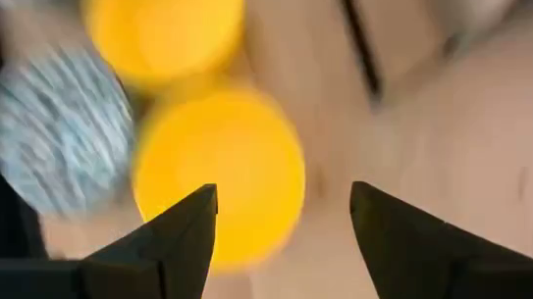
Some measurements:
| the bright yellow mini bowl at [220, 139] lateral position vs fingertips | Left: 3 cm |
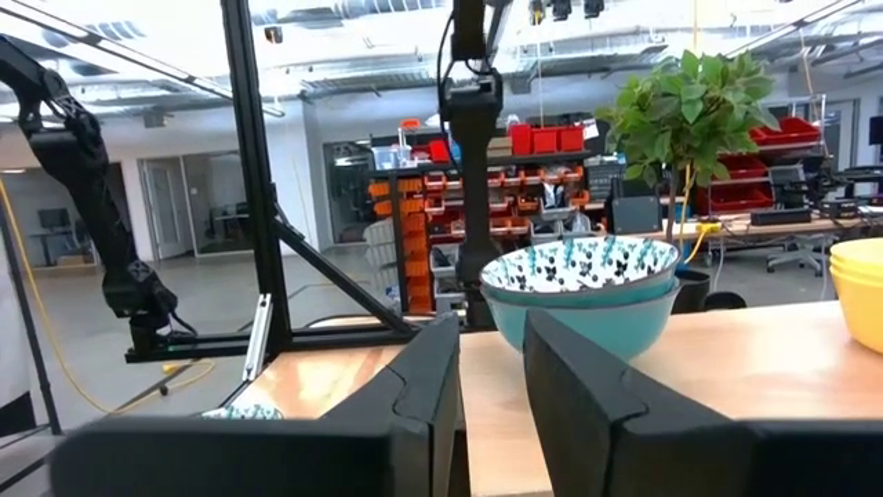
| the yellow bowl at [860, 290] lateral position vs fingertips | Right: 24 cm |
